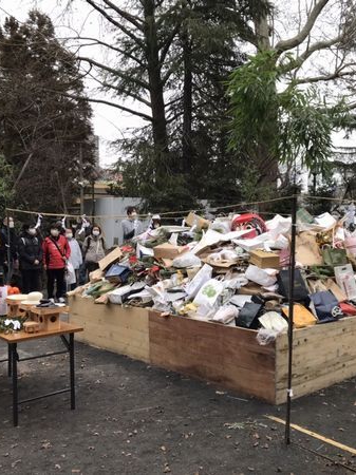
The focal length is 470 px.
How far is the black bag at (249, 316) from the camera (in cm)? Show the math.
Edges: (252, 301), (245, 328)
True size ≈ 26.7 cm
Apparent size = √((252 - 245)² + (328 - 301)²) = 28 px
Distance from the camera = focal length · true size / apparent size = 470 · 26.7 / 28 = 448.2 cm
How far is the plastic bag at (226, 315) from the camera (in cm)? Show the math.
Edges: (214, 314), (238, 314)
True size ≈ 24.3 cm
Apparent size = 238 - 214 = 24 px
Distance from the camera = focal length · true size / apparent size = 470 · 24.3 / 24 = 475.9 cm
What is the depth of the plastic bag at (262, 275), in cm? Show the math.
Edges: (244, 273), (276, 279)
True size ≈ 35.3 cm
Apparent size = √((276 - 244)² + (279 - 273)²) = 33 px
Distance from the camera = focal length · true size / apparent size = 470 · 35.3 / 33 = 502.8 cm
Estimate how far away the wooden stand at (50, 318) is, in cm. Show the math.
Edges: (29, 312), (66, 312)
True size ≈ 33.1 cm
Apparent size = 66 - 29 = 37 px
Distance from the camera = focal length · true size / apparent size = 470 · 33.1 / 37 = 420.5 cm
